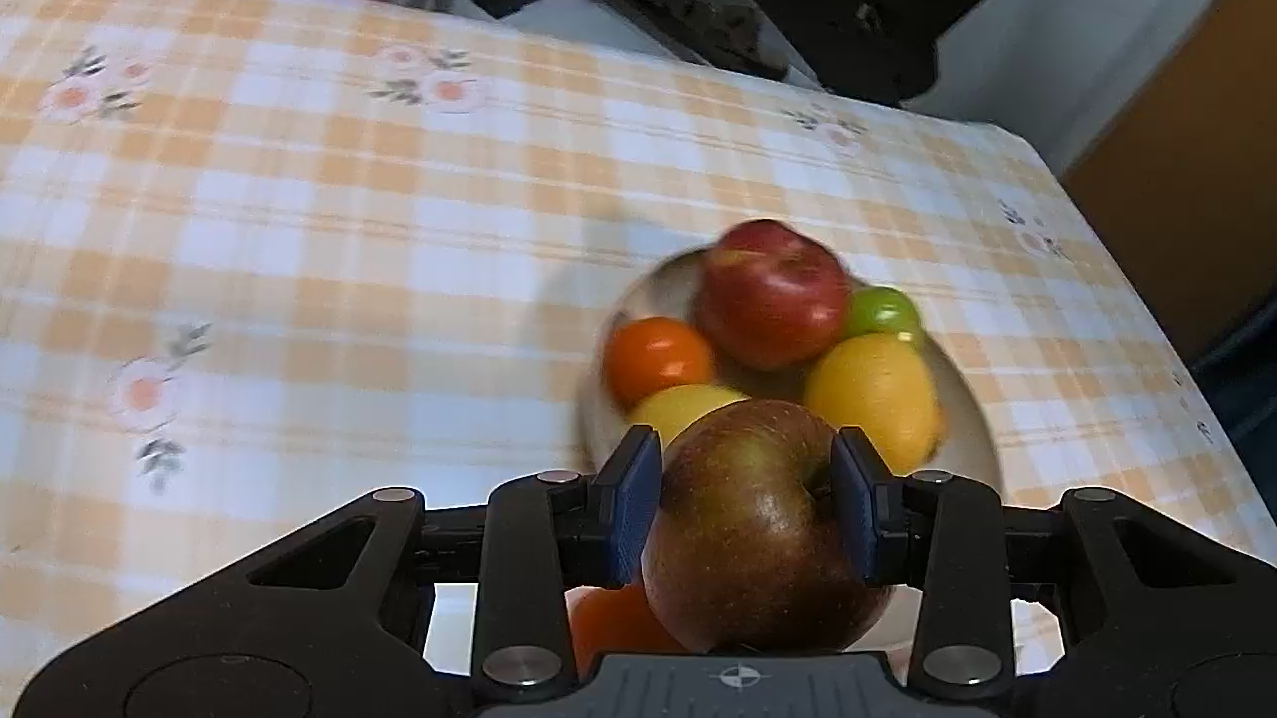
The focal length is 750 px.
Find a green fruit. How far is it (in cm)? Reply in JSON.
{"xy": [876, 306], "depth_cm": 33.5}
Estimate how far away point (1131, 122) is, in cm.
81.6
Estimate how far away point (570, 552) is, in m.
0.10
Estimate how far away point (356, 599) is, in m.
0.07
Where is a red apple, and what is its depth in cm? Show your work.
Pixel: (770, 306)
Edges: (701, 280), (845, 312)
Span in the image = √((845 − 701)² + (312 − 280)²) = 148 px
True span ≈ 6.1 cm
Distance = focal length × true span ÷ span in the image = 750 × 6.1 ÷ 148 = 30.9 cm
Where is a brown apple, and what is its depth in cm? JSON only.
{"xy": [743, 563], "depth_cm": 13.2}
